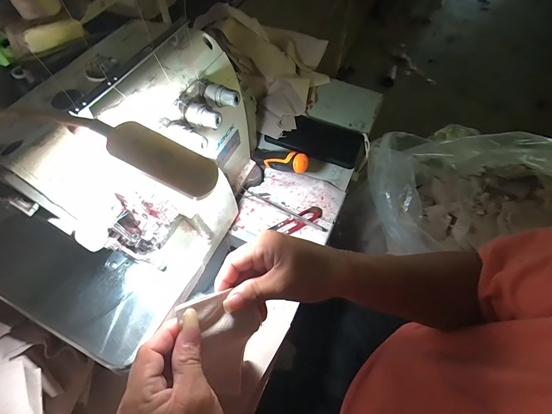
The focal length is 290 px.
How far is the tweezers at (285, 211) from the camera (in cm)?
43.4
